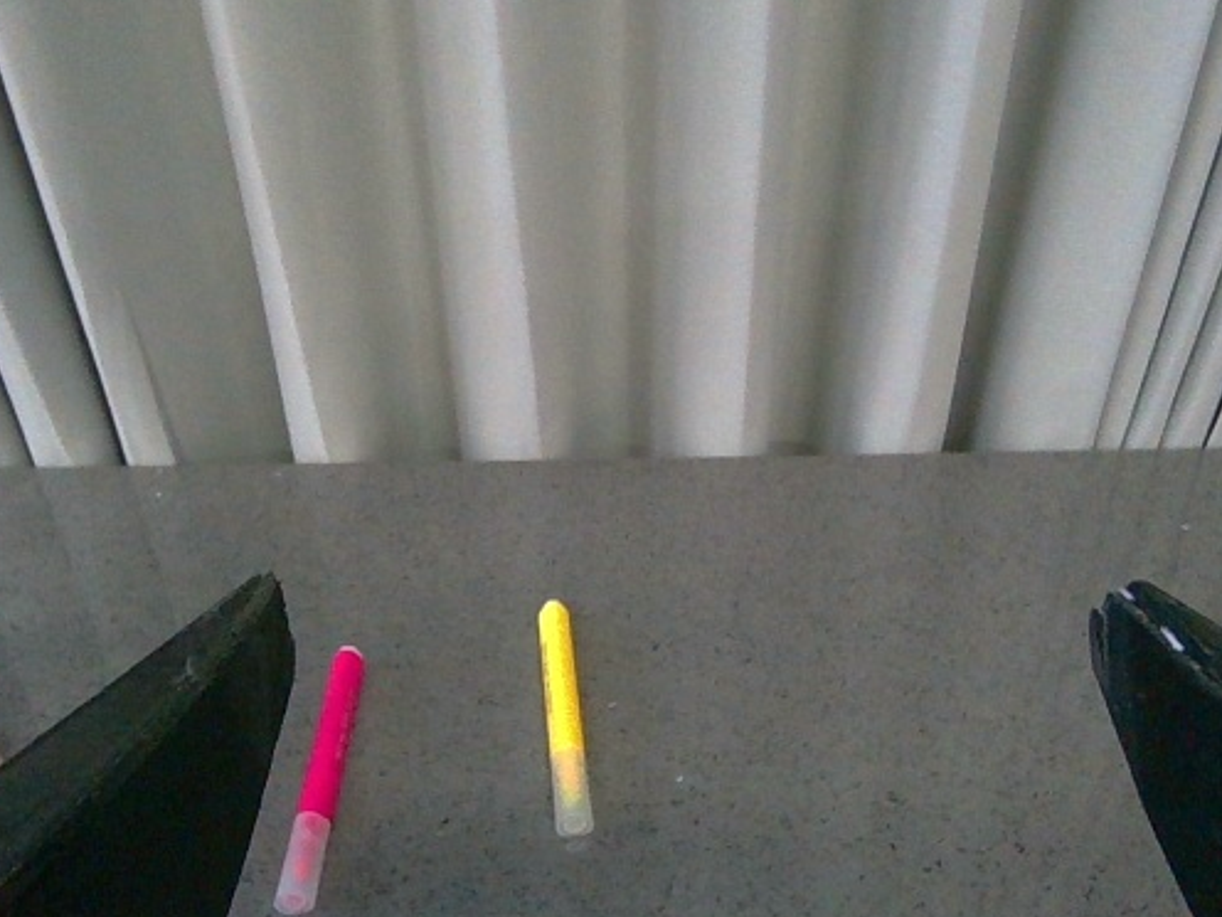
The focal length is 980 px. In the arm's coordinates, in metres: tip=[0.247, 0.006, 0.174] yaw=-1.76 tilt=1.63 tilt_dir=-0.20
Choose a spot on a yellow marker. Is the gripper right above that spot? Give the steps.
Yellow marker: pixel (560, 745)
Going straight down, the gripper lands: below the picture
Error right in the picture: about -0.033 m
Error up in the picture: about 0.240 m
Picture right, in the arm's axes = (cos(yaw), sin(yaw)) = (cos(-1.76), sin(-1.76)) = (-0.188, -0.982)
Picture up, in the arm's axes = (-sin(yaw), cos(yaw)) = (0.982, -0.188)
Move = error right * picture right + error up * picture up = -0.033 * (-0.188, -0.982) + 0.240 * (0.982, -0.188) = (0.242, -0.013) m
Target = tip + move = (0.247, 0.006) + (0.242, -0.013) = (0.489, -0.007) m
Length of the move = sqrt(0.242^2 + (-0.013)^2) = 0.242 m
Lined up (within 0.02 m)? 0.242 >= 0.02, so no
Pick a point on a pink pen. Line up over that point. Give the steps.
Pink pen: pixel (321, 770)
Going straight down, the gripper lands: below the picture
Error right in the picture: about -0.137 m
Error up in the picture: about 0.226 m
Picture right, in the arm's axes = (cos(yaw), sin(yaw)) = (cos(-1.76), sin(-1.76)) = (-0.188, -0.982)
Picture up, in the arm's axes = (-sin(yaw), cos(yaw)) = (0.982, -0.188)
Move = error right * picture right + error up * picture up = -0.137 * (-0.188, -0.982) + 0.226 * (0.982, -0.188) = (0.248, 0.092) m
Target = tip + move = (0.247, 0.006) + (0.248, 0.092) = (0.495, 0.098) m
Length of the move = sqrt(0.248^2 + 0.092^2) = 0.265 m
Lined up already (within 0.02 m)? 0.265 >= 0.02, so no
